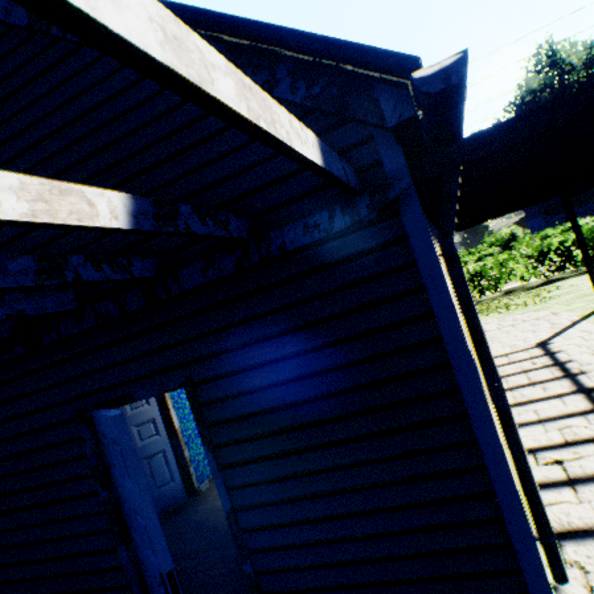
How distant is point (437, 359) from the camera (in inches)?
103

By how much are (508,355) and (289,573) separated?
25.2 feet

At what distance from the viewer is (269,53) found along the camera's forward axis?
235cm

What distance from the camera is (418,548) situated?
279 cm

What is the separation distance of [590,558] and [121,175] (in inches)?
182

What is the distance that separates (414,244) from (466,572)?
6.95 feet

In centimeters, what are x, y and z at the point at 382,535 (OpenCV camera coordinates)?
(59, 161, 286)

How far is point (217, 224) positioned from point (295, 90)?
87cm

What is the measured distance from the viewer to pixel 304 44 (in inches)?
87.6

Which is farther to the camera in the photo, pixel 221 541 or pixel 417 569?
pixel 221 541

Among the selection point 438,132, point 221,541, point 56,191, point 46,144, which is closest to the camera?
point 56,191

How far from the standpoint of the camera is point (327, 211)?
8.94 feet

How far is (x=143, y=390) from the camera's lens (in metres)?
3.44

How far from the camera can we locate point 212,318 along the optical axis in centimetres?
317

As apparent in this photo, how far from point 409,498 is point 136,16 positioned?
2899 millimetres

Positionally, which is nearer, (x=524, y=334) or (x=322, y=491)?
(x=322, y=491)

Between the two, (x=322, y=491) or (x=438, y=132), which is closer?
(x=438, y=132)

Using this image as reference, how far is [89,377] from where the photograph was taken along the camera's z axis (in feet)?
12.0

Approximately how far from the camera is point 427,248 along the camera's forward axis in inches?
101

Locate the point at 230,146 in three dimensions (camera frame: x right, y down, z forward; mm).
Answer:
(-459, -1062, 2980)

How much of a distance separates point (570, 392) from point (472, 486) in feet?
15.1

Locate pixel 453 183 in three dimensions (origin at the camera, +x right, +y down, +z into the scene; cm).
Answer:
(113, -82, 299)

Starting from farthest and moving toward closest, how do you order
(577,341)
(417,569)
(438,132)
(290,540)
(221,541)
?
(577,341) > (221,541) > (290,540) > (417,569) > (438,132)
